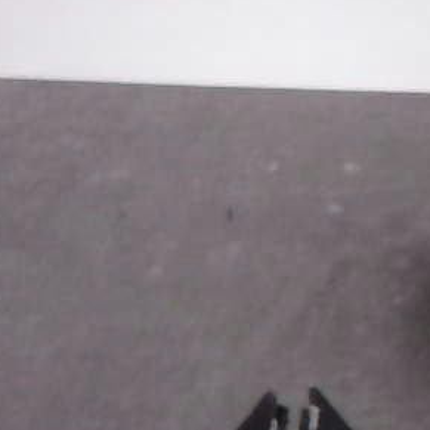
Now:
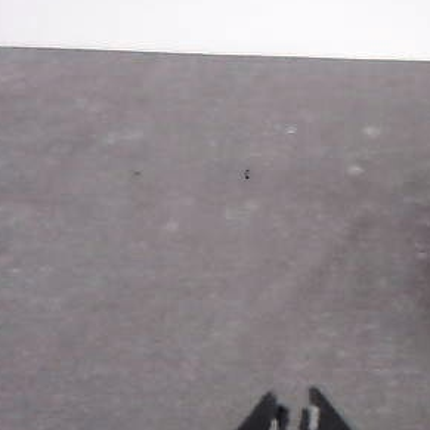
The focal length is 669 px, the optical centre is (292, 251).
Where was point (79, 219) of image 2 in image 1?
[66, 264]
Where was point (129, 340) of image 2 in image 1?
[116, 392]
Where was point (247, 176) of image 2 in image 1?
[230, 217]
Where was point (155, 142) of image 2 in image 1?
[141, 181]
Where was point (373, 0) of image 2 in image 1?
[352, 35]
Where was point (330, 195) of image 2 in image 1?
[311, 237]
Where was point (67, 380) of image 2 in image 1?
out of view
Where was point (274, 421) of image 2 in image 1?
on the gripper
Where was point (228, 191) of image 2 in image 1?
[212, 233]
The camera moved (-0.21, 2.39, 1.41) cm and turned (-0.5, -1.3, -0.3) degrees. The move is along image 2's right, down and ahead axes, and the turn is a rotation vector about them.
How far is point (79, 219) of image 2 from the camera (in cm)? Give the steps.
In image 1: (66, 264)
Lens distortion: small
Without the rotation = (66, 264) rotated by (0.5, 1.3, 0.3) degrees = (83, 257)
Shift in y = 257 - 219 = 38 px
Pixels from centre = 257 - 251 = 6 px
Depth = (focal length * move down - pixels from centre * move ahead) / shift = (669 * 2.39 - 6 * 1.41) / 38 = (1598.91 - 8.46) / 38 = 1590.45 / 38 = 41.9 cm
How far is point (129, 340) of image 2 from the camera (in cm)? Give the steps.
In image 1: (116, 392)
Lens distortion: small
Without the rotation = (116, 392) rotated by (0.5, 1.3, 0.3) degrees = (132, 384)
Shift in y = 384 - 340 = 44 px
Pixels from centre = 384 - 251 = 133 px
Depth = (focal length * move down - pixels from centre * move ahead) / shift = (669 * 2.39 - 133 * 1.41) / 44 = (1598.91 - 187.53) / 44 = 1411.38 / 44 = 32.1 cm
